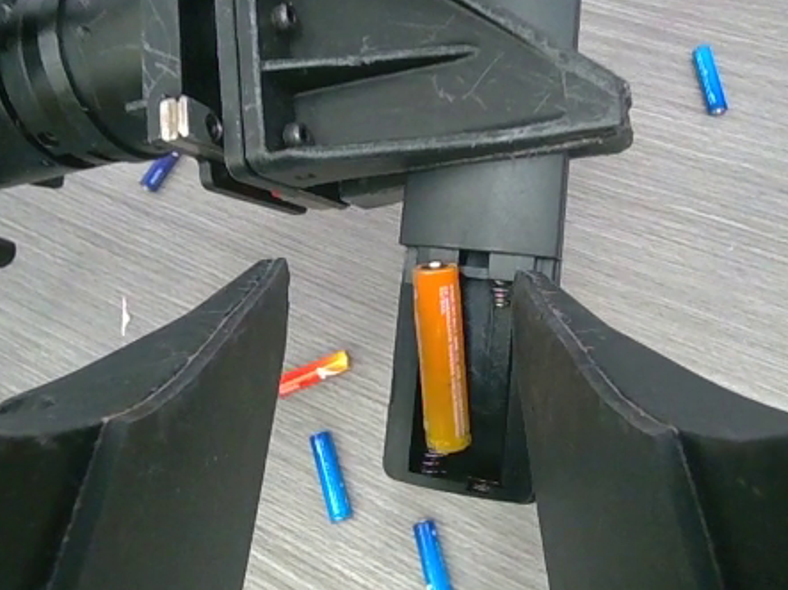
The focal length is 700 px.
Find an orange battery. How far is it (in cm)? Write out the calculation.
Position in the image: (436, 279)
Endpoints: (434, 263), (449, 453)
Apparent size = √((449 - 434)² + (453 - 263)²) = 191 px
Actual size ≈ 4.2 cm
Depth = focal length × actual size / apparent size = 700 × 4.2 / 191 = 15.4 cm
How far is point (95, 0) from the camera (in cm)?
17.7
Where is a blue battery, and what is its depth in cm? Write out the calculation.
Position in the image: (338, 507)
Endpoints: (319, 432), (341, 520)
Apparent size = √((341 - 319)² + (520 - 432)²) = 91 px
Actual size ≈ 4.2 cm
Depth = focal length × actual size / apparent size = 700 × 4.2 / 91 = 32.3 cm
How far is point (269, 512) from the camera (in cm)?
34.5
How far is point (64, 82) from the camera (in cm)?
17.9
